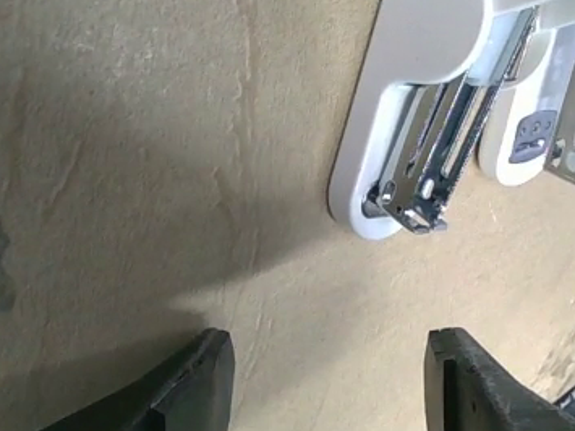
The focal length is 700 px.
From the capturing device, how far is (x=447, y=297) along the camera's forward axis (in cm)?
21.7

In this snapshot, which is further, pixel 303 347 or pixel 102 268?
pixel 303 347

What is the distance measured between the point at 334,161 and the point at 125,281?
0.051m

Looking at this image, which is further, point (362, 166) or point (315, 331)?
point (315, 331)

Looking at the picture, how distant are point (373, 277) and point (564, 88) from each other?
69mm

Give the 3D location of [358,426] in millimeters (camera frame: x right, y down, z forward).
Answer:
(23, 67, 219)

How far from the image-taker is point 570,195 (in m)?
0.243

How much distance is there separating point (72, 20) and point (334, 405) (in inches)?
5.36

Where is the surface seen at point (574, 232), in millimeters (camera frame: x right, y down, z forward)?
(112, 7, 261)

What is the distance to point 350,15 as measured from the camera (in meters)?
0.137

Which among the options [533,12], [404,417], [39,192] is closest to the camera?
[39,192]

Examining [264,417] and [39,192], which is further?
[264,417]

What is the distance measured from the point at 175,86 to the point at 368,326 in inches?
3.96

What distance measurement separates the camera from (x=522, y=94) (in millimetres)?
172

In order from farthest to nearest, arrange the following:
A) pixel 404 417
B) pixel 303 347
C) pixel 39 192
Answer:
pixel 404 417
pixel 303 347
pixel 39 192

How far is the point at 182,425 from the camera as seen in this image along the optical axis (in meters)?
0.106

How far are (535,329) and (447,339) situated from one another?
0.167 metres

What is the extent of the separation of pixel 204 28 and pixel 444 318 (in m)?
0.138

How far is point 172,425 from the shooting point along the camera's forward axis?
10.1cm

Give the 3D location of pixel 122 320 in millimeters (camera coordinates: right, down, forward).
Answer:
(-31, 20, 137)

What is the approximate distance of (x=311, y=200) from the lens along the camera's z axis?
15.4cm

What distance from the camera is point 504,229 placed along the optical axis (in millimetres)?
221

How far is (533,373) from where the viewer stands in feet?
1.004
